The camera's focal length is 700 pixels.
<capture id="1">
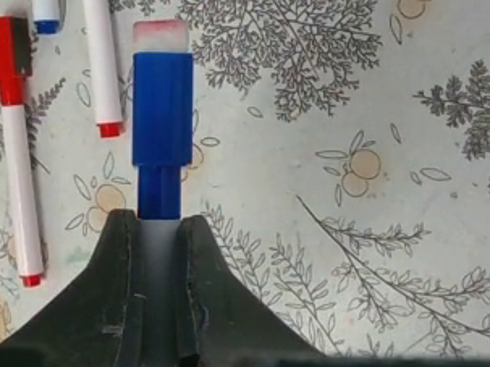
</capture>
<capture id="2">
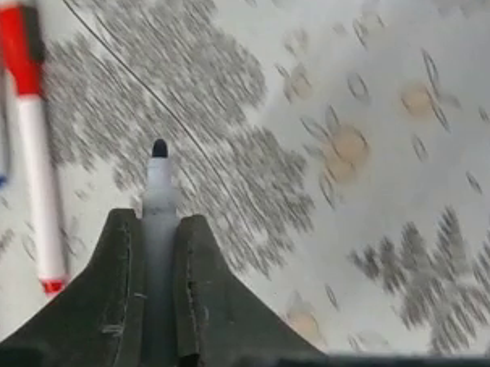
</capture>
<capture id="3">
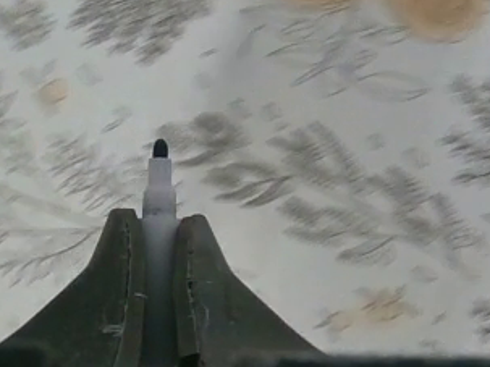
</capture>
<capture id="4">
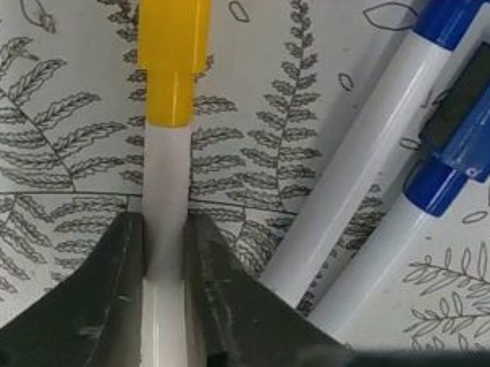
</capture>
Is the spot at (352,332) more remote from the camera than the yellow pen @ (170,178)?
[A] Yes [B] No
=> A
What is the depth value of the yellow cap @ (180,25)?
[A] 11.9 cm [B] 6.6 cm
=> A
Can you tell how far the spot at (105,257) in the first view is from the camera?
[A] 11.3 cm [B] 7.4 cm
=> A
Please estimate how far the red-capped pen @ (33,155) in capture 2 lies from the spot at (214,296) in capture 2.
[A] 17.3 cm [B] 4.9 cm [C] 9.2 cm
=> A
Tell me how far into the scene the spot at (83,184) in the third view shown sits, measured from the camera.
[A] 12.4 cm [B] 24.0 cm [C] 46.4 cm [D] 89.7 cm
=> B
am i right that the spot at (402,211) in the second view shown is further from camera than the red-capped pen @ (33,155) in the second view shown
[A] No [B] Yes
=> A
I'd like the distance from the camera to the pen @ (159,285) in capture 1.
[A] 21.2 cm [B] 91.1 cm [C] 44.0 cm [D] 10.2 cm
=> D
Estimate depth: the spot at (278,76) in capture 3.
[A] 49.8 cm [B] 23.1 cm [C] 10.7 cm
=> B
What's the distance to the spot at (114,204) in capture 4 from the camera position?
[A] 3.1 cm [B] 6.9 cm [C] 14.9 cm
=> C
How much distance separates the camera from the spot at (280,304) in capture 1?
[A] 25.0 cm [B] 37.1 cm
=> A
